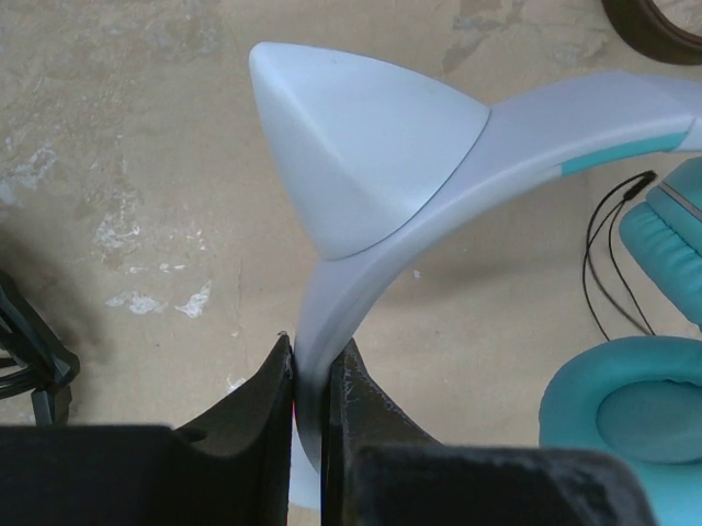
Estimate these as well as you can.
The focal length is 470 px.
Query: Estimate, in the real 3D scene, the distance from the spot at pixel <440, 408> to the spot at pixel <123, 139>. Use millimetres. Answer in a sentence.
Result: distance from the spot at pixel <440, 408> to the spot at pixel <123, 139> is roughly 293 mm
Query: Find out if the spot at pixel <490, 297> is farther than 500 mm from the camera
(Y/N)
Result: N
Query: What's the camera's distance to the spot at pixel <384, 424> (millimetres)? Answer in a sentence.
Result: The spot at pixel <384, 424> lies at roughly 80 mm from the camera.
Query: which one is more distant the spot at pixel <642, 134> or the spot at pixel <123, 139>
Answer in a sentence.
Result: Given the spot at pixel <642, 134> and the spot at pixel <123, 139>, the farther one from the lens is the spot at pixel <123, 139>.
